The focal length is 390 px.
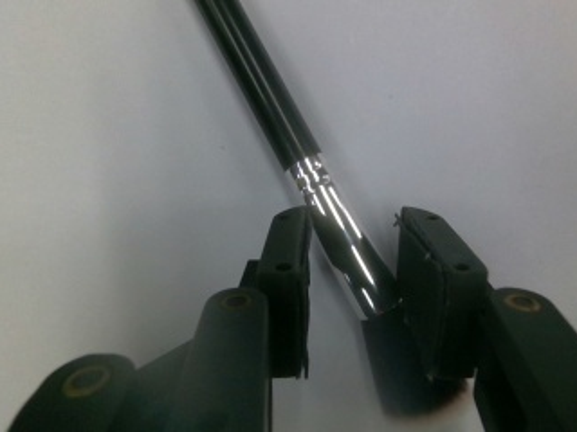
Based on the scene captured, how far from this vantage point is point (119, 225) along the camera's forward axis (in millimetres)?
124

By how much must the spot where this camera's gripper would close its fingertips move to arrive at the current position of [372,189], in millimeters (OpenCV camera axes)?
(7, -14, 4)

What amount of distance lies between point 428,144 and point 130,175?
9.1 centimetres

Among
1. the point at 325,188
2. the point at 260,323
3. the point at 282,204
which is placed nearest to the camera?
the point at 260,323

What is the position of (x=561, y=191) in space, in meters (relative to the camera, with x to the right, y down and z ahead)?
(0.081, -0.007, 0.109)

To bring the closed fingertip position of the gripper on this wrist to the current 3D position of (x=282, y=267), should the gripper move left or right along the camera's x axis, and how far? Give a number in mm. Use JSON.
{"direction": "left", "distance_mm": 19}

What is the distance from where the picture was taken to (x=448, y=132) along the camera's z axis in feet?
0.37

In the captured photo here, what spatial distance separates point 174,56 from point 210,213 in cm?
5.0

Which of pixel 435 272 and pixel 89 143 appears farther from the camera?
pixel 89 143

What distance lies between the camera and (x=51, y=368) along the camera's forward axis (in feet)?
0.41

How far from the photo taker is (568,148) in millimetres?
109

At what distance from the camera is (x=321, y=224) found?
9.3cm

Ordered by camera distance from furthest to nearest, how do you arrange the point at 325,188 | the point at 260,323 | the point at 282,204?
the point at 282,204
the point at 325,188
the point at 260,323

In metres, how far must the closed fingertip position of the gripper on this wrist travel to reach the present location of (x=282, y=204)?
0.02

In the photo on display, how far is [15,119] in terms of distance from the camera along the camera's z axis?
129 mm

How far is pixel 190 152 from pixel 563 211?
11.3cm

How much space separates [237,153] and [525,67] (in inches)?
3.57

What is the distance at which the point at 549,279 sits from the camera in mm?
109

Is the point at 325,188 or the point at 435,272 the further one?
the point at 325,188

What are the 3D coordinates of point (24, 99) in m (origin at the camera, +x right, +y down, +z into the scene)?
(-0.082, -0.036, 0.129)

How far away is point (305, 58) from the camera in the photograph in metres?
0.12

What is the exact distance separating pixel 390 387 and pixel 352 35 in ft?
0.35

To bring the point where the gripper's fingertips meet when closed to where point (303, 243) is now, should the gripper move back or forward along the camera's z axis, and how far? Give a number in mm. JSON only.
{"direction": "back", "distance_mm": 30}

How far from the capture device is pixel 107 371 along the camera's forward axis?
0.194ft

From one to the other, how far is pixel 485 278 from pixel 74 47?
0.441 feet

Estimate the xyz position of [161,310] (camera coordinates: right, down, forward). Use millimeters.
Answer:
(-38, 29, 122)

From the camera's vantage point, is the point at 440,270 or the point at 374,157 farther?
the point at 374,157
